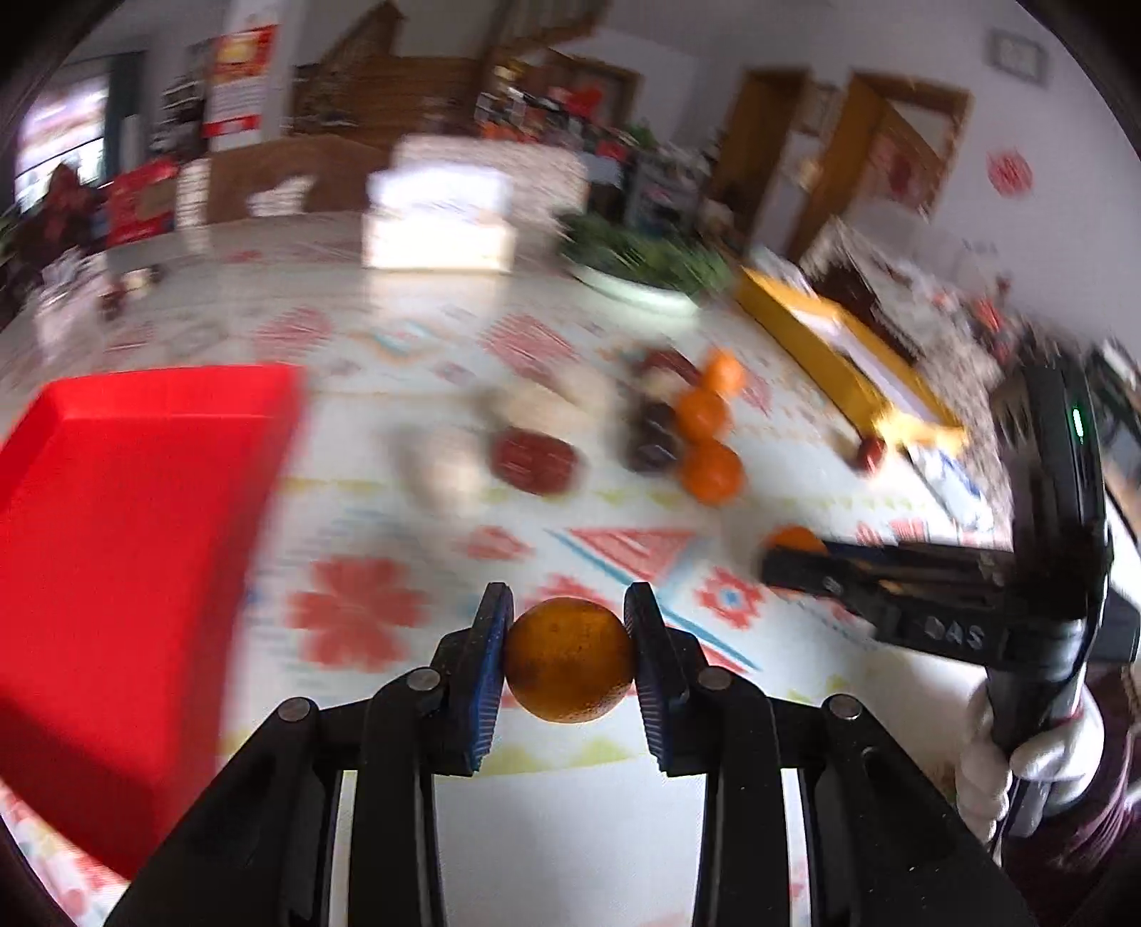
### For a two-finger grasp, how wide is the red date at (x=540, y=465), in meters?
About 0.027 m across.

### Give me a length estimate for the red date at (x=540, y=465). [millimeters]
I'd guess 40 mm.

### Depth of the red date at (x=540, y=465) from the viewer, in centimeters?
About 19.5 cm from the camera.

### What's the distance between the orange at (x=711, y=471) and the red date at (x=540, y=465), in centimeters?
About 8.8 cm apart.

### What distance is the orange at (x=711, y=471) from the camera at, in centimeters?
Maybe 21.7 cm.

